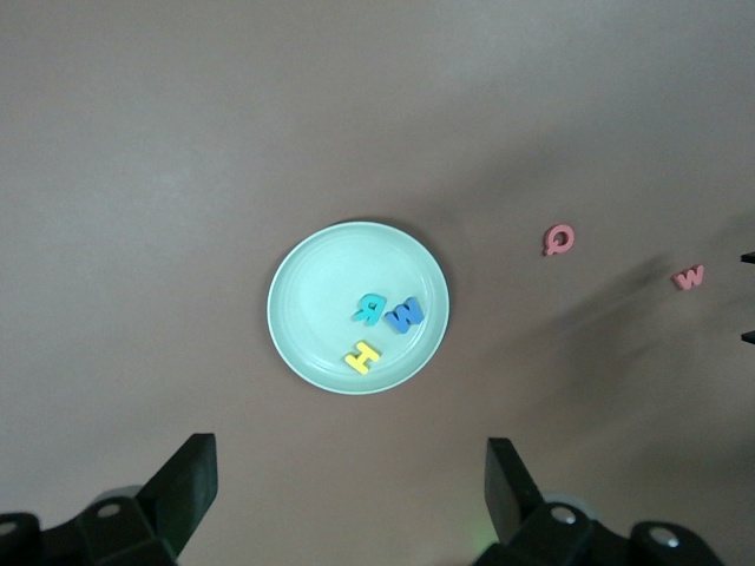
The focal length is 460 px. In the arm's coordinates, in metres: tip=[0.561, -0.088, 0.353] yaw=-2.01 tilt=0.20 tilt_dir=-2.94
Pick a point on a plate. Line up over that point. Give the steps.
Plate: pixel (332, 285)
Going straight down, the gripper lands at: (333, 267)
Offset right in the image ≈ -0.003 m
Offset up in the image ≈ -0.020 m
Image right, in the arm's axes = (cos(yaw), sin(yaw)) = (cos(-2.01), sin(-2.01)) = (-0.425, -0.905)
Image up, in the arm's axes = (-sin(yaw), cos(yaw)) = (0.905, -0.425)
Move = offset right × image right + offset up × image up = -0.003 × (-0.425, -0.905) + (-0.020) × (0.905, -0.425) = (-0.017, 0.011) m
New position = tip + move = (0.561, -0.088) + (-0.017, 0.011) = (0.544, -0.077) m
Distance to move = √((-0.017)² + 0.011²) = 0.02025 m
Lined up before moving (within 0.02 m)? 0.02025 ≥ 0.02, so no
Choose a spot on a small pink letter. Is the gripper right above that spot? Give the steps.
Small pink letter: pixel (557, 244)
Going straight down, the gripper lands at: (333, 267)
Offset right in the image ≈ 0.259 m
Offset up in the image ≈ 0.018 m
Image right, in the arm's axes = (cos(yaw), sin(yaw)) = (cos(-2.01), sin(-2.01)) = (-0.425, -0.905)
Image up, in the arm's axes = (-sin(yaw), cos(yaw)) = (0.905, -0.425)
Move = offset right × image right + offset up × image up = 0.259 × (-0.425, -0.905) + 0.018 × (0.905, -0.425) = (-0.094, -0.242) m
New position = tip + move = (0.561, -0.088) + (-0.094, -0.242) = (0.467, -0.330) m
Distance to move = √((-0.094)² + (-0.242)²) = 0.260 m
Lined up (within 0.02 m)? 0.260 ≥ 0.02, so no
